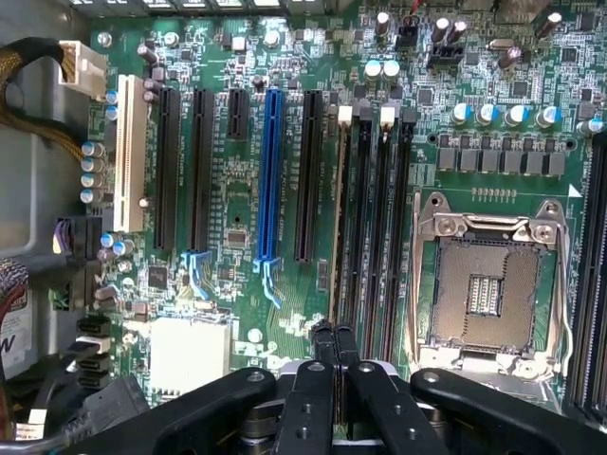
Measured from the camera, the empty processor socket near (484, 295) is 19.4 cm away.
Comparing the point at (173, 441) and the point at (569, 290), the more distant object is the point at (569, 290).
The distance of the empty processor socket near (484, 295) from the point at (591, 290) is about 5.1 cm.
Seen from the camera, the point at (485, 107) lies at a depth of 18.2 cm.
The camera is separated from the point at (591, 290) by 18.5 cm.
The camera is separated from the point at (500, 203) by 19.2 cm.
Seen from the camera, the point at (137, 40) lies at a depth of 21.5 cm.
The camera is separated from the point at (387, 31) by 19.4 cm.
